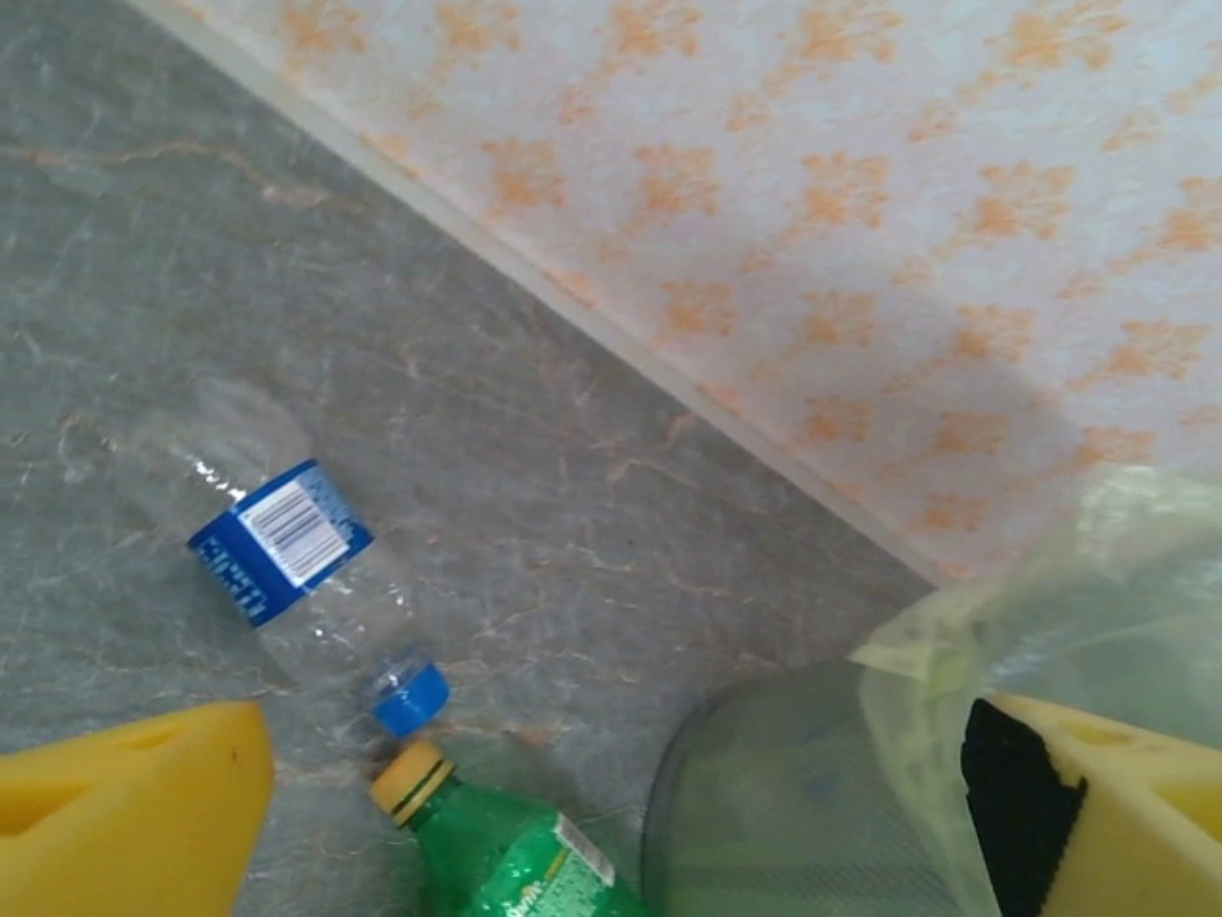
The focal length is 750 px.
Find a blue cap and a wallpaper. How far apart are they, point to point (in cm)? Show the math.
Blue cap: pixel (409, 705), depth ≈ 29.7 cm
Wallpaper: pixel (909, 234), depth ≈ 43.6 cm
Gap in the image plane ≈ 34.4 cm
Depth gap = 43.6 - 29.7 = 13.9 cm
Straight-line distance = √(gap in the image plane² + depth gap²) = √(34.4² + 13.9²) = 37.1 cm
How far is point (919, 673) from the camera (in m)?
0.275
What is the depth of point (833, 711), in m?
0.326
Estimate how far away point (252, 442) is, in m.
0.278
